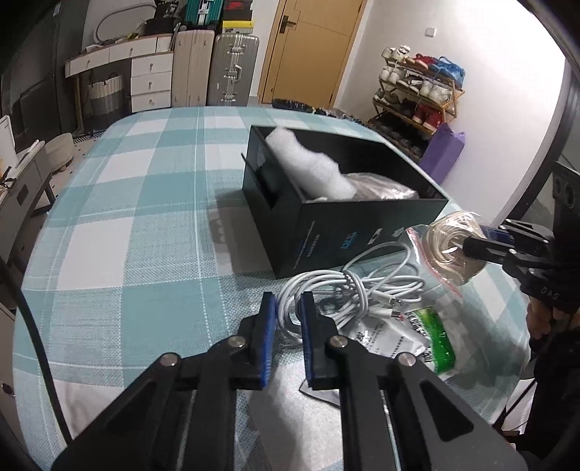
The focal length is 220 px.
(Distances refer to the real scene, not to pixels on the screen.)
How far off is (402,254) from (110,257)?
285mm

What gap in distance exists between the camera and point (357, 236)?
0.163 meters

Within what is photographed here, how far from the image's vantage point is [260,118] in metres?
0.424

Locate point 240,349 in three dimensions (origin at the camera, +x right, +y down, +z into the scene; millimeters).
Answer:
(-18, 40, 74)

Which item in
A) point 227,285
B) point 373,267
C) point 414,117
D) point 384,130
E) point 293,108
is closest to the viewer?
point 227,285

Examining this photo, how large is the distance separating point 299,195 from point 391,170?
0.185 m

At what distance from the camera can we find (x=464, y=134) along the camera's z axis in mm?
1062

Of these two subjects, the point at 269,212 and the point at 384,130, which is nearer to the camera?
the point at 269,212

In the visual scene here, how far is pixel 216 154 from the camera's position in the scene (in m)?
0.278

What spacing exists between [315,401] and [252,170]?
0.183 m

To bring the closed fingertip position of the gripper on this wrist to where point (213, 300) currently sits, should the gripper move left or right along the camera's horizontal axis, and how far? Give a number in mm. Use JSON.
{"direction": "left", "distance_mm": 52}

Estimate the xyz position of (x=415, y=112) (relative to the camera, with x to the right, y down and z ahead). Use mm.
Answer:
(907, -921, 1214)

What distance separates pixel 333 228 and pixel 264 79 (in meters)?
2.437

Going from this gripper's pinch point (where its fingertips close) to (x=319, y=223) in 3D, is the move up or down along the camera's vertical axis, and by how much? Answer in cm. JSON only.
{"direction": "up", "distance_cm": 4.5}

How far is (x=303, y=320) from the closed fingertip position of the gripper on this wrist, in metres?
0.028

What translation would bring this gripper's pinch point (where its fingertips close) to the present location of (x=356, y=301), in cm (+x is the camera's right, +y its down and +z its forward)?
(4.8, 0.8, 1.7)

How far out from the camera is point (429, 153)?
1171 mm

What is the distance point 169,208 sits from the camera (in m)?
0.193

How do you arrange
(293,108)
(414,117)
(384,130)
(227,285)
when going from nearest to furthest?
(227,285)
(293,108)
(414,117)
(384,130)

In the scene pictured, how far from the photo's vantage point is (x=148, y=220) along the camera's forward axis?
0.581 ft

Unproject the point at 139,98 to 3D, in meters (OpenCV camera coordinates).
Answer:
(-1.185, -1.128, 1.191)

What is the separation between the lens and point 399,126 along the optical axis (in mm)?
1473

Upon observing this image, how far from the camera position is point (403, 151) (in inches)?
55.98

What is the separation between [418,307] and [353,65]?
9.178 feet

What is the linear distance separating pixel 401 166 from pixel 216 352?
0.264 metres

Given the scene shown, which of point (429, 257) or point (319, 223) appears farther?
point (429, 257)

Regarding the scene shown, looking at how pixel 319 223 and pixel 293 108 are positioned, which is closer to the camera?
pixel 319 223
